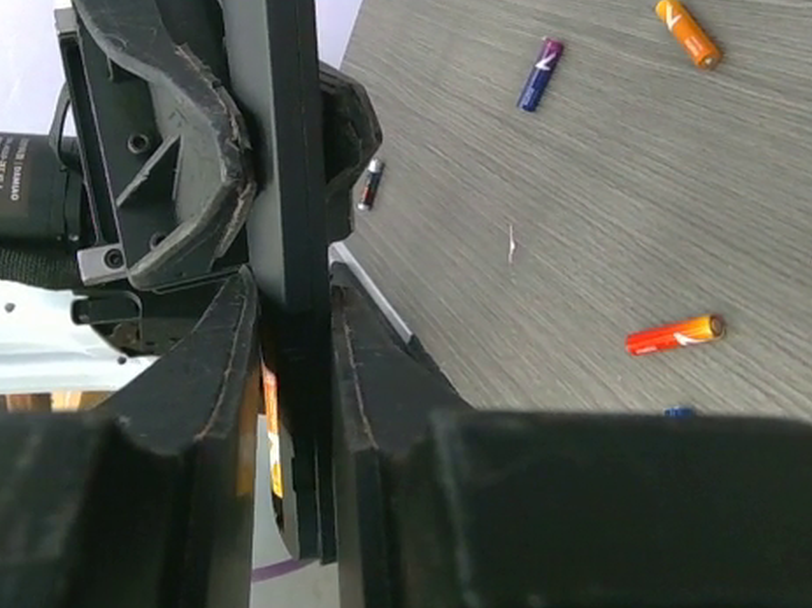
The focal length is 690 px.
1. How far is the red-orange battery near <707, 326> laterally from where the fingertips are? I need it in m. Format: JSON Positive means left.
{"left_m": -0.164}
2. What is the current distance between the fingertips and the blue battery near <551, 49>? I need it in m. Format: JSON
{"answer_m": 0.301}
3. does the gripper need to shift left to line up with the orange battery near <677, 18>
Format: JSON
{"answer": false}
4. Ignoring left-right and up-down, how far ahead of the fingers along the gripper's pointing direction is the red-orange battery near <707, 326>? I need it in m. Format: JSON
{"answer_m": 0.061}
